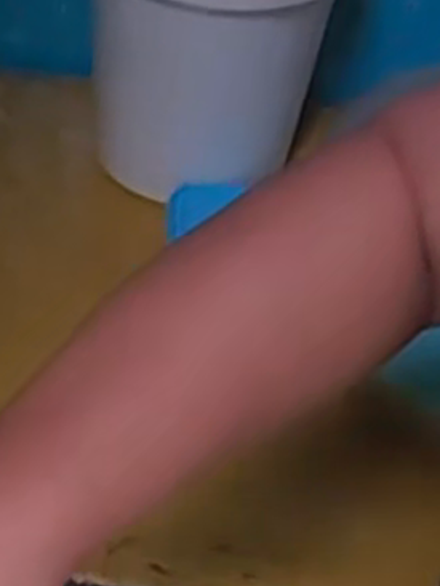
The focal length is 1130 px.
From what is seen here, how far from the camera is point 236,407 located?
0.356 meters

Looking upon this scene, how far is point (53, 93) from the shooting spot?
1143 mm

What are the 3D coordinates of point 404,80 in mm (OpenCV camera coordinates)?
(177, -205, 1104)

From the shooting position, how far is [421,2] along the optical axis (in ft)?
3.808

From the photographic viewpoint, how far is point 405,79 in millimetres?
1103

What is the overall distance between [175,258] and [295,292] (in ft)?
0.150

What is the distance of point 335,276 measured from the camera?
0.376m

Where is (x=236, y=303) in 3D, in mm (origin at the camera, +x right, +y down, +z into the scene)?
(5, 3, 369)

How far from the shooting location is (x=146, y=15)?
2.958 ft

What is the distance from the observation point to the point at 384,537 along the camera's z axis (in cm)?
80.7

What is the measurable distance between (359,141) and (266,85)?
0.559m

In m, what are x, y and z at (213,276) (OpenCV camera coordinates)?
(-0.002, -0.006, 0.379)

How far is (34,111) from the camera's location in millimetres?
1119

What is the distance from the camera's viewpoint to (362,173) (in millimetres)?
399
